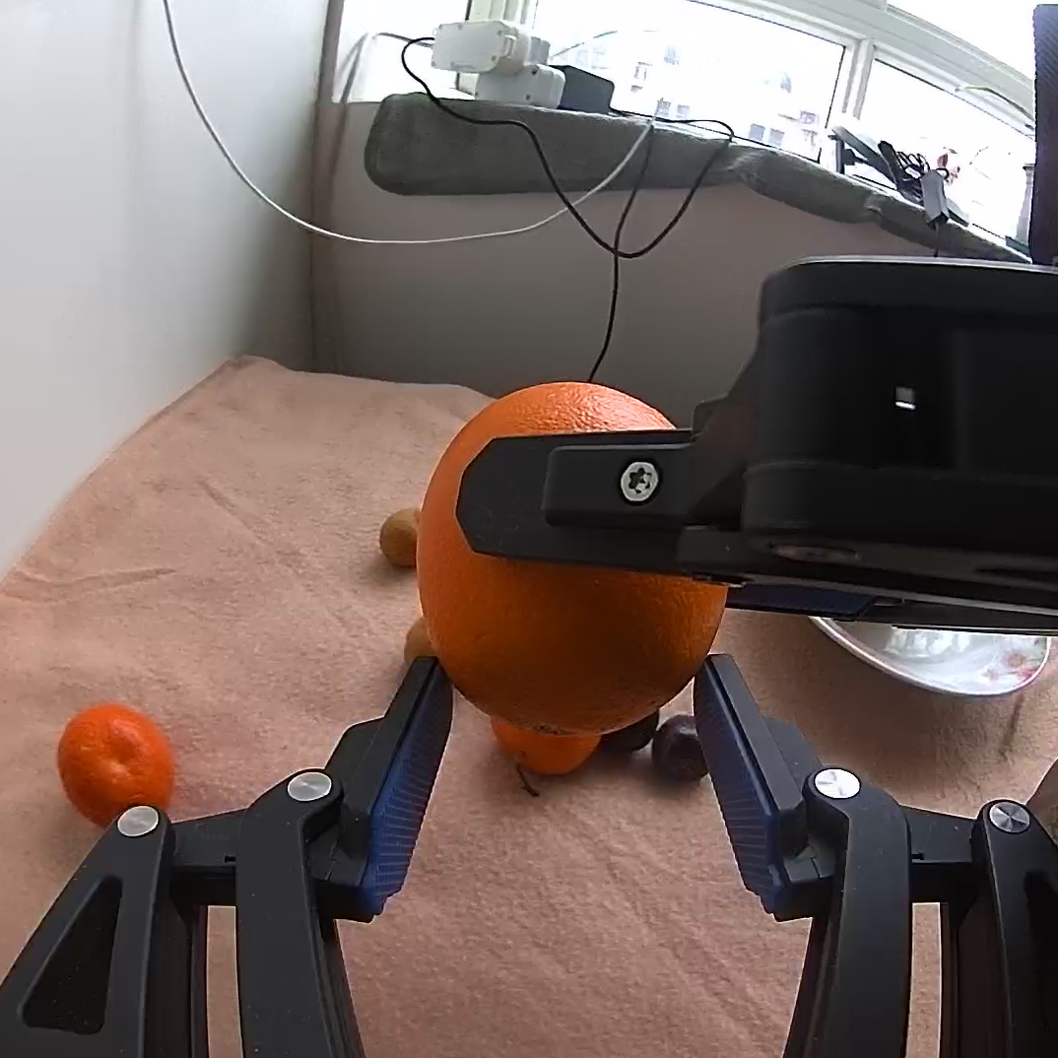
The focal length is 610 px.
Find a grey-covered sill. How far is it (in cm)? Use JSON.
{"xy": [418, 148], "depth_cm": 41.3}
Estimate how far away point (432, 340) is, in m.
0.514
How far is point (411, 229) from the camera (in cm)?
45.7
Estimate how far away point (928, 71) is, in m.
0.850
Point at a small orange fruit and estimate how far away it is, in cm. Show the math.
Position in the image: (544, 753)
Edges: (498, 742), (588, 757)
Apparent span = √((588 − 498)² + (757 − 742)²) = 91 px
Real span ≈ 2.9 cm
Distance = focal length × real span / apparent span = 610 × 2.9 / 91 = 19.4 cm
